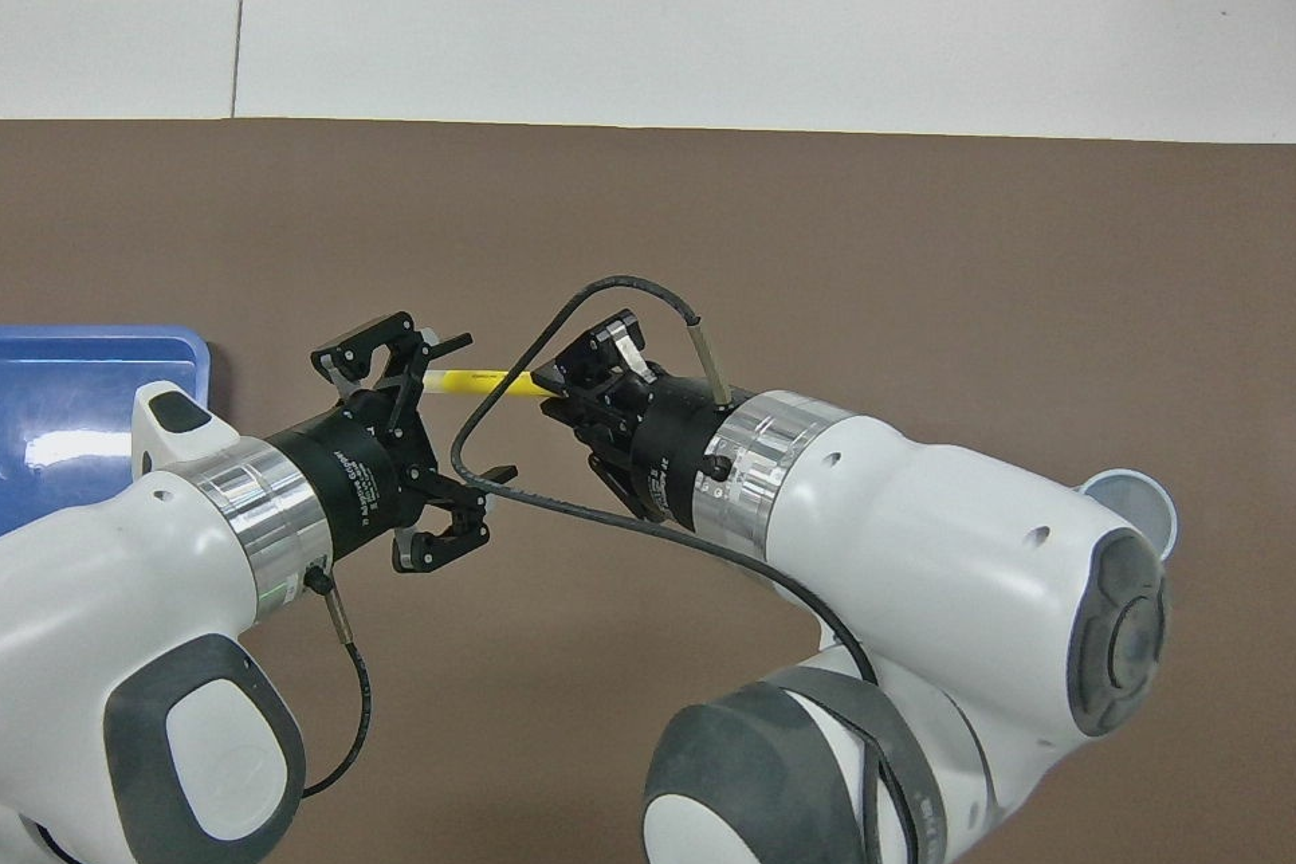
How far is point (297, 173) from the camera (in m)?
0.926
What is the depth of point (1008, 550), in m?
0.311
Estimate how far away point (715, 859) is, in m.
0.320
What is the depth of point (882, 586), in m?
0.340
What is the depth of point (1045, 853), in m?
0.839
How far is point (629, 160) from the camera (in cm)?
93.0
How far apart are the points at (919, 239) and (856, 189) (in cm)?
8.1
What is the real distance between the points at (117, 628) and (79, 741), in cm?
4.6
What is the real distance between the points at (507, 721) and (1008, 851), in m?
0.469
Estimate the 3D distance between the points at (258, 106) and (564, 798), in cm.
74.5
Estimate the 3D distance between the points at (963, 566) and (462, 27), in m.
0.849
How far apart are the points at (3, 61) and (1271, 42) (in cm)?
130.8
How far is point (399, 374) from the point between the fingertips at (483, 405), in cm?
7.6
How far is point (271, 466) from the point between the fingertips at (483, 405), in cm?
18.3
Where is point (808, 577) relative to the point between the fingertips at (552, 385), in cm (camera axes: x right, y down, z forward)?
11.9, 10.0, -19.9
